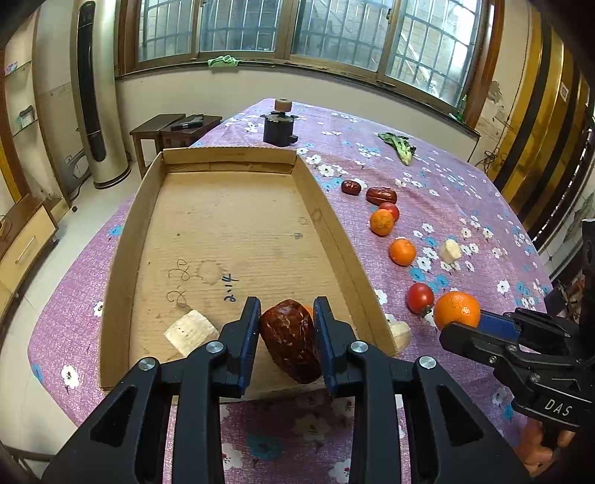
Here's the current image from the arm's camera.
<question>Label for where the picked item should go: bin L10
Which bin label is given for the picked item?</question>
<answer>The picked item should go to bin L10.</answer>
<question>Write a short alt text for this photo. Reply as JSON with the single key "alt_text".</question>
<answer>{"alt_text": "A black robotic gripper over a shallow cardboard box on a table, with fruit and vegetables laid out to the right."}</answer>
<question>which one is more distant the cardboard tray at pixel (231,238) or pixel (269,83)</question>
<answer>pixel (269,83)</answer>
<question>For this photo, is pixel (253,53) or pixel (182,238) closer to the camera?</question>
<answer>pixel (182,238)</answer>
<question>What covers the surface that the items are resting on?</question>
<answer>A purple floral tablecloth</answer>
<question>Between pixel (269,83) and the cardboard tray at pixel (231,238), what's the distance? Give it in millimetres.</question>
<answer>1334</answer>
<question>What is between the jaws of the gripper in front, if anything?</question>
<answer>A wrinkled, dark brown date-like fruit</answer>
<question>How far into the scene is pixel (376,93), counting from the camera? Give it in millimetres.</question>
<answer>1063</answer>
